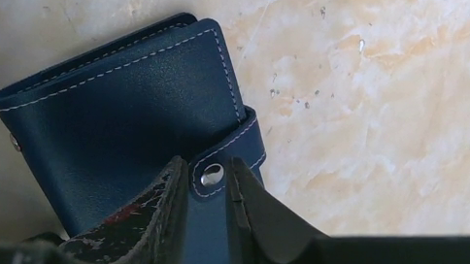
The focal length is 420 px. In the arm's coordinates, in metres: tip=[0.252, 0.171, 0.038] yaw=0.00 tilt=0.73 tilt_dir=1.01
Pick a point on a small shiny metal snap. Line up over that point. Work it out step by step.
Small shiny metal snap: at (214, 172)
Going straight down, the gripper lands at: (201, 159)
Gap right in the picture ≈ 0.005 m
Gap up in the picture ≈ -0.006 m
Picture right, in the arm's axes = (cos(yaw), sin(yaw)) = (cos(0.00), sin(0.00)) = (1.000, 0.000)
Picture up, in the arm's axes = (-sin(yaw), cos(yaw)) = (0.000, 1.000)
Move = gap right × picture right + gap up × picture up = 0.005 × (1.000, 0.000) + (-0.006) × (0.000, 1.000) = (0.005, -0.006) m
Goal = tip + move = (0.252, 0.171) + (0.005, -0.006) = (0.257, 0.165) m
Length of the move = √(0.005² + (-0.006)²) = 0.008 m
Lined up before moving (within 0.02 m)? 0.008 < 0.02, so yes
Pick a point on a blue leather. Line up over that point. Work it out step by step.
Blue leather: at (137, 104)
Going straight down, the gripper lands at: (201, 159)
Gap right in the picture ≈ -0.022 m
Gap up in the picture ≈ 0.022 m
Picture right, in the arm's axes = (cos(yaw), sin(yaw)) = (cos(0.00), sin(0.00)) = (1.000, 0.000)
Picture up, in the arm's axes = (-sin(yaw), cos(yaw)) = (0.000, 1.000)
Move = gap right × picture right + gap up × picture up = -0.022 × (1.000, 0.000) + 0.022 × (0.000, 1.000) = (-0.022, 0.022) m
Goal = tip + move = (0.252, 0.171) + (-0.022, 0.022) = (0.230, 0.193) m
Length of the move = √((-0.022)² + 0.022²) = 0.031 m
Lined up before moving (within 0.02 m)? 0.031 ≥ 0.02, so no
